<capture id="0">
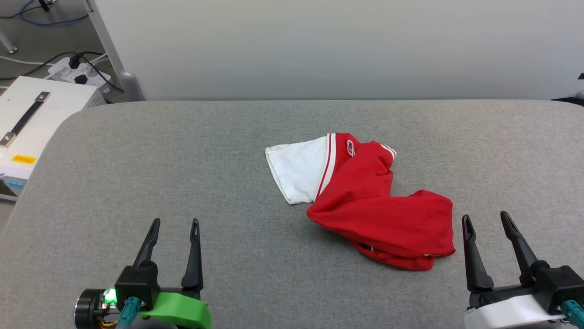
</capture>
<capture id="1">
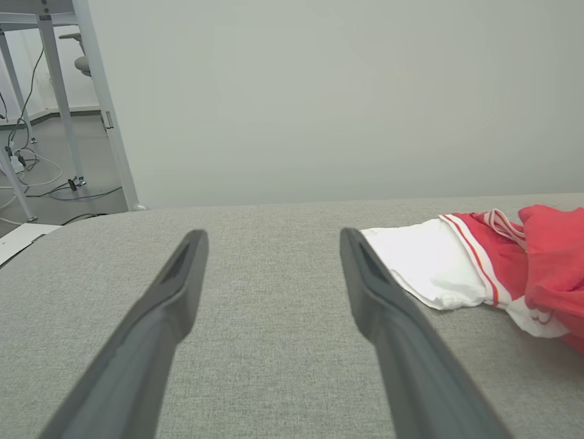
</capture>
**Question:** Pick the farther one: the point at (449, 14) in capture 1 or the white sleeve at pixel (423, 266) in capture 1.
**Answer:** point at (449, 14) in capture 1

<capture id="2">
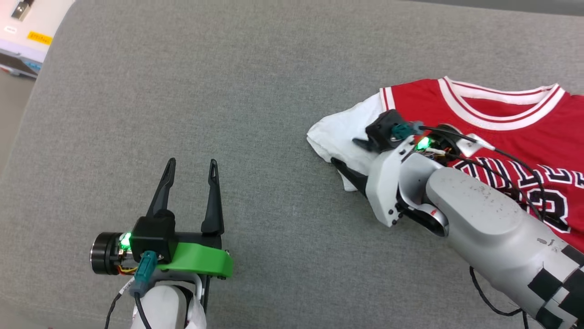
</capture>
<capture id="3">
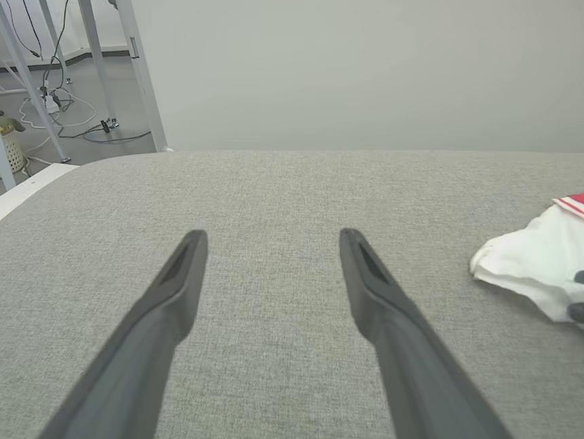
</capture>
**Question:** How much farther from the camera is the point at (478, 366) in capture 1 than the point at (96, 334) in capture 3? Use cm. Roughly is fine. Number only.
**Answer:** 5

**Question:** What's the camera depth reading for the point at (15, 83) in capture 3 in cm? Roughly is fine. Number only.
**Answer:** 207

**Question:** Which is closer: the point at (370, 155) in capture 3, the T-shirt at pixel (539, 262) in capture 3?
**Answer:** T-shirt at pixel (539, 262) in capture 3

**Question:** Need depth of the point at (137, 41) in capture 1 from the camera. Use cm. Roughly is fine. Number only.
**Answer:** 56

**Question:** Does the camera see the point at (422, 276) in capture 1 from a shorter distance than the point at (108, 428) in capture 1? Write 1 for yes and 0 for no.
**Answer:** 0

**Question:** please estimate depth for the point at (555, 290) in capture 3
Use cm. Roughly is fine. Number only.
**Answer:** 20

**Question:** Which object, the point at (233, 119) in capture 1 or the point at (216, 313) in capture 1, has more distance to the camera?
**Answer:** point at (233, 119) in capture 1

